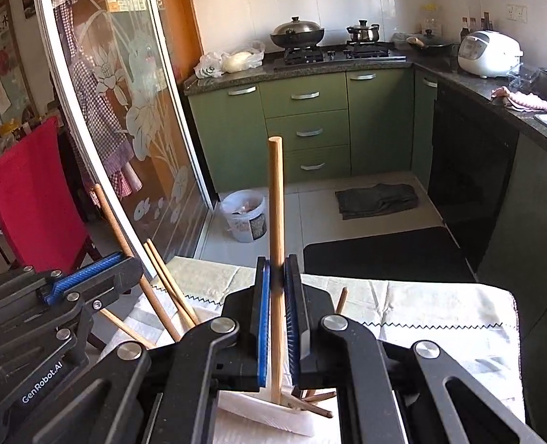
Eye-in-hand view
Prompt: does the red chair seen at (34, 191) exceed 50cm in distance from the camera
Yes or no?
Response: Yes.

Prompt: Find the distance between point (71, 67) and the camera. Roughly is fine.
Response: Approximately 62cm.

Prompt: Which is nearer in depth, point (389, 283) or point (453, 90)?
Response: Point (389, 283).

